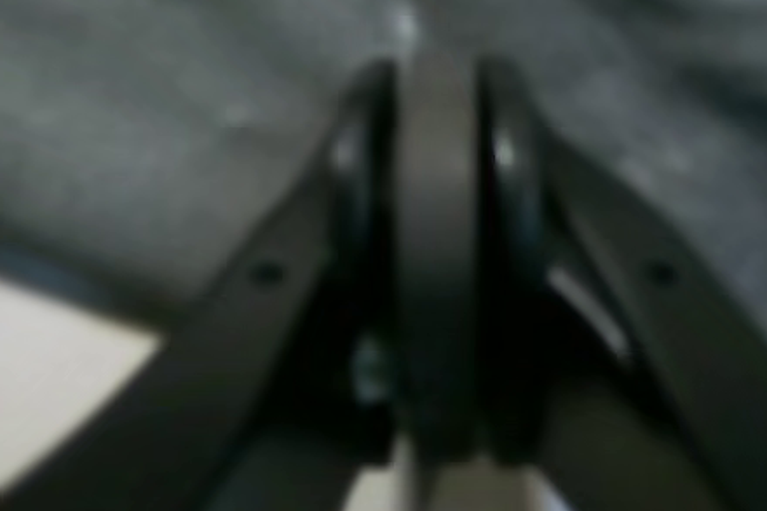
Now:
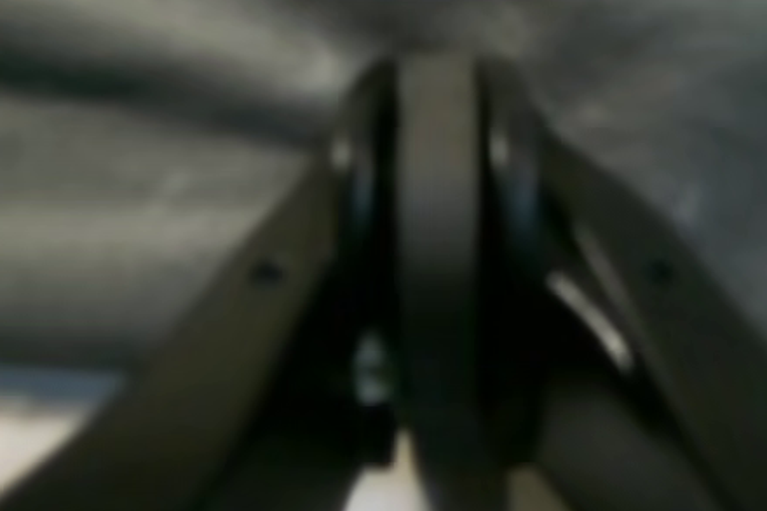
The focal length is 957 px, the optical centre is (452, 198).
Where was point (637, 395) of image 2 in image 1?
on the gripper
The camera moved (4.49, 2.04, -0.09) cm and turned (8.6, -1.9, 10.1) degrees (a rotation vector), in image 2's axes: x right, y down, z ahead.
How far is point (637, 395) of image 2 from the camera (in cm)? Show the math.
Same point in image 1: it moves with the camera, so can't triangulate
Estimated depth ≈ 7.2 cm
